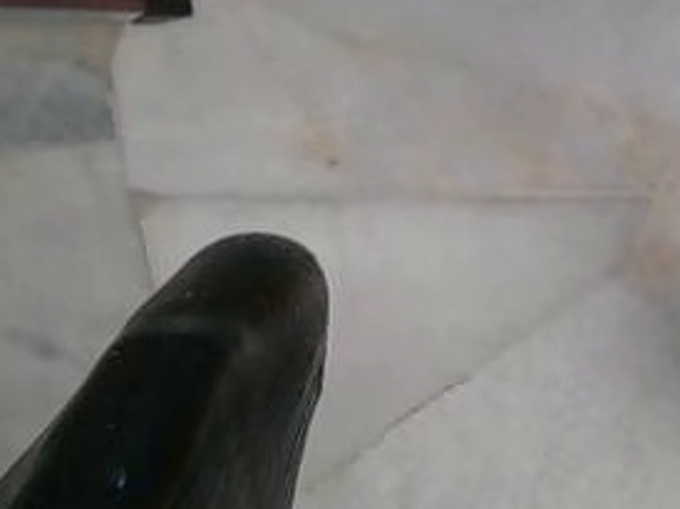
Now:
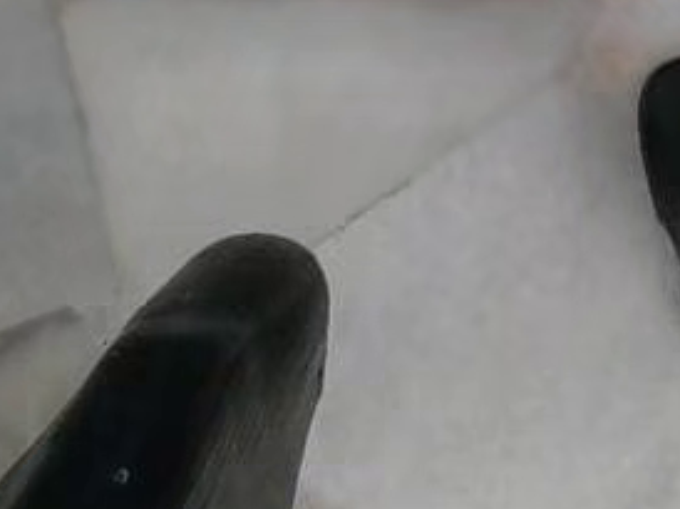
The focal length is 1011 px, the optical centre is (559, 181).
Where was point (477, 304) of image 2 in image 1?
[533, 497]
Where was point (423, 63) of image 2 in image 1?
[480, 262]
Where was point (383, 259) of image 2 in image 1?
[441, 452]
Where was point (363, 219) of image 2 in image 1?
[422, 413]
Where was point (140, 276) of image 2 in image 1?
hidden
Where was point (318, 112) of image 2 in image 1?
[380, 310]
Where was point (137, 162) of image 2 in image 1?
hidden
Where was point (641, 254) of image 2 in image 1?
out of view
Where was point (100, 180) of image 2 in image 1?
hidden
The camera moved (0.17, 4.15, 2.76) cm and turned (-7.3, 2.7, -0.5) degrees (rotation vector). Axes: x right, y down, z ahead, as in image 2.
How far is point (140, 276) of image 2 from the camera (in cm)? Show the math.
Match in image 1: hidden, so can't triangulate
Estimated depth ≈ 63.3 cm
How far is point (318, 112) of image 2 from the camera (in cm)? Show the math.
Match in image 1: (380, 310)
Lens distortion: small
Corrected for the turn = (380, 310) rotated by (7.3, -2.7, 0.5) degrees = (331, 179)
Parallax in y = 179 - 112 = 67 px
Pixels from centre = 179 - 181 = -2 px
Depth = (focal length * move down - pixels from centre * move ahead) / parallax = (1011 * 4.15 - (-2) * 2.76) / 67 = (4195.65 - (-5.52)) / 67 = 4201.17 / 67 = 62.7 cm
